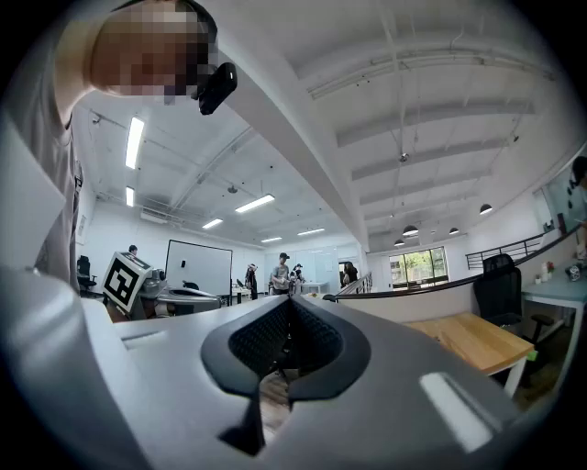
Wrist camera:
Which of the surface at <225, 213> and the surface at <366, 173> is the camera farther from?
The surface at <225, 213>
How far does the camera sit from the surface at <312, 291>? No need to be exact.
5.6 m
Estimate the true distance between the surface at <375, 199> and the surface at <225, 213>. No need to be exact.
5.9 m
How far is the surface at <402, 195> to the surface at <366, 173>? No need to be exact.
1.9 m
please estimate depth for the surface at <375, 199>
No need to be exact.
4.5 m
depth of the surface at <240, 155>
No need to be exact.
2.8 m
